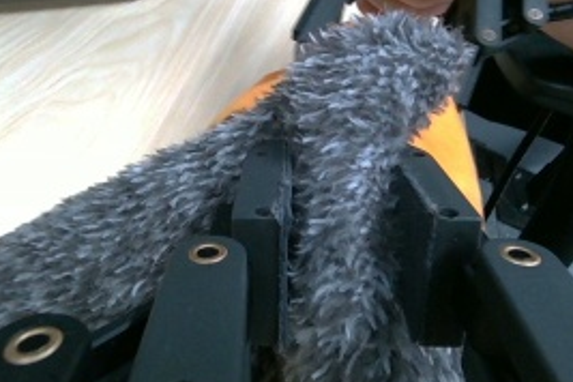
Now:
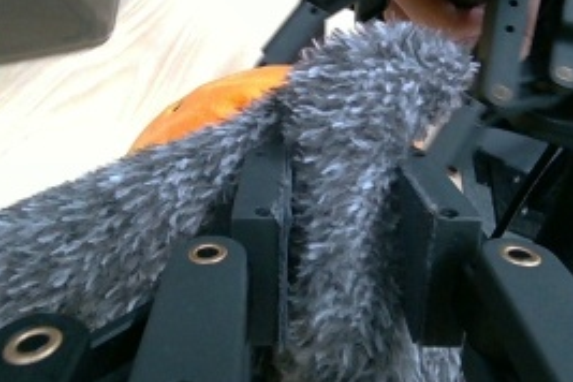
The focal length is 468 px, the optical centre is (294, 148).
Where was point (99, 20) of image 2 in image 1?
out of view
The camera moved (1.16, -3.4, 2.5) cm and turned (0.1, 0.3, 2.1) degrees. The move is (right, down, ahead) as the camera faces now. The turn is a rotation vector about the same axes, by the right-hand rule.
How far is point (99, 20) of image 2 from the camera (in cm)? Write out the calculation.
Match in image 1: out of view, so can't triangulate
Depth ≈ 29.6 cm
